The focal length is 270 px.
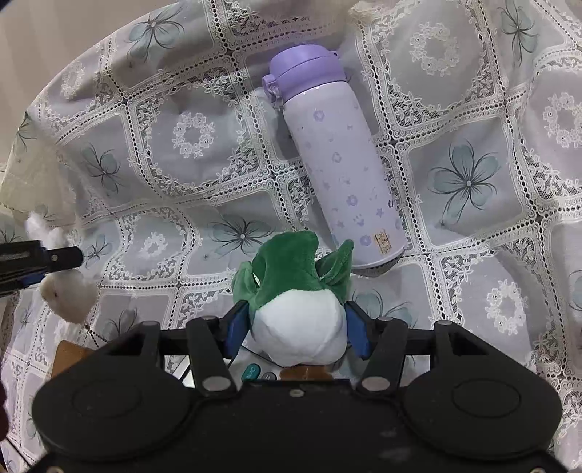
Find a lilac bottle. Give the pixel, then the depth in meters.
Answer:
(335, 164), 0.192 meters

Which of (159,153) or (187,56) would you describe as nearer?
(187,56)

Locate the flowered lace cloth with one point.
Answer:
(469, 182)

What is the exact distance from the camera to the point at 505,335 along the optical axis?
156 mm

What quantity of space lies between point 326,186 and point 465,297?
14.2 cm

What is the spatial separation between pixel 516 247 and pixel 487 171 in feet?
0.238

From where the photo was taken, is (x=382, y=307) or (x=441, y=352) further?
(x=382, y=307)

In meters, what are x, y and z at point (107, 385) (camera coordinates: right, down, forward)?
(-0.045, 0.035, 0.046)

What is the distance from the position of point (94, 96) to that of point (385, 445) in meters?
0.340

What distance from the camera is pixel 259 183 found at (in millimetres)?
250

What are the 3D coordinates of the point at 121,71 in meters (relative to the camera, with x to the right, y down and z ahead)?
(-0.170, -0.160, 0.183)

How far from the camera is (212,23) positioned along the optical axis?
163 mm

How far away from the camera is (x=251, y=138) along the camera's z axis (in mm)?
236

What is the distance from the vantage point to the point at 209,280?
10.15 inches

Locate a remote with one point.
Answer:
(255, 373)

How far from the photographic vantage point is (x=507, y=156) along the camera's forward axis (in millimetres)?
167

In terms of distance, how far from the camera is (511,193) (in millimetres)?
160

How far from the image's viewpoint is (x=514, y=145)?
0.160m

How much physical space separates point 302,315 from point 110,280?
0.288m
